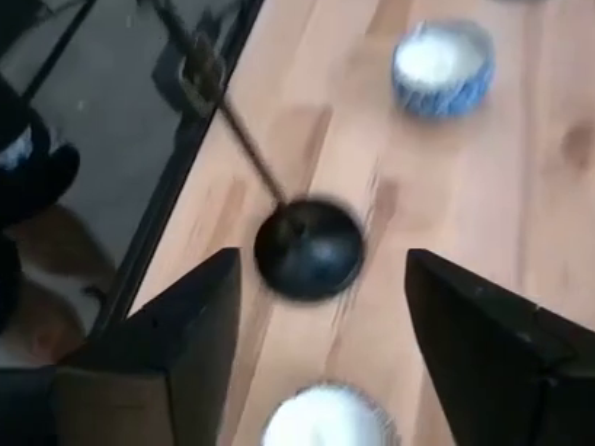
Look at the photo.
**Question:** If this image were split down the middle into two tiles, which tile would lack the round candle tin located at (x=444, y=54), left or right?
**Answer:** left

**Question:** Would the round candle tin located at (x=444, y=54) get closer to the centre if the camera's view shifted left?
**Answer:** no

